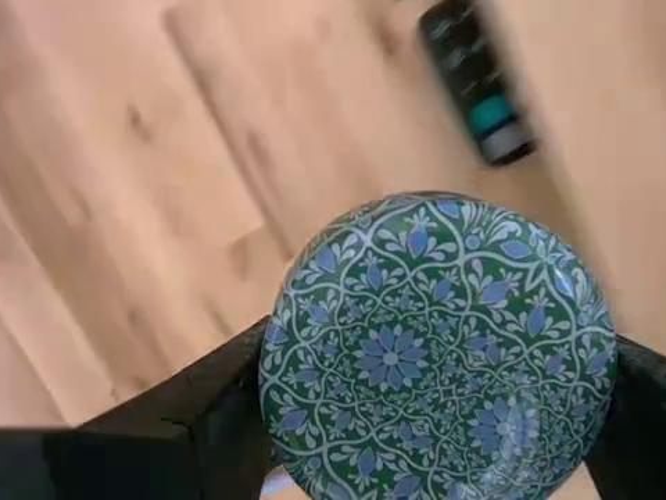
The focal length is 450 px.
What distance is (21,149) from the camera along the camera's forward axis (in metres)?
0.360

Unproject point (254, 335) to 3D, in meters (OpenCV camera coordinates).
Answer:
(-0.015, 0.017, 0.091)

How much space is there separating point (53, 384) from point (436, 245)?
40.9 centimetres

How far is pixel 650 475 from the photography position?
2.61 inches

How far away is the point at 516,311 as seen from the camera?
0.078 meters

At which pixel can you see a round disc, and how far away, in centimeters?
[440, 349], 8.1 centimeters

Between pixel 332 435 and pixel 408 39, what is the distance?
302 mm

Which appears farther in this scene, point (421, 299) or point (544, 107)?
point (544, 107)

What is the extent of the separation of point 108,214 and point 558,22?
328 mm

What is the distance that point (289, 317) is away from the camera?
82mm

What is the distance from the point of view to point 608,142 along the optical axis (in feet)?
0.572

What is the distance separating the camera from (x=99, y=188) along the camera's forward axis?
357mm

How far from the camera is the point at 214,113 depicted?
339 millimetres

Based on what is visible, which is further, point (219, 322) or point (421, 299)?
point (219, 322)

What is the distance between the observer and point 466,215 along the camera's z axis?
0.078 meters

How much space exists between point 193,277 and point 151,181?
0.258ft

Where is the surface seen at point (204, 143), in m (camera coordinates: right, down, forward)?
(-0.094, -0.079, 0.342)

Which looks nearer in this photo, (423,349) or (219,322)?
(423,349)
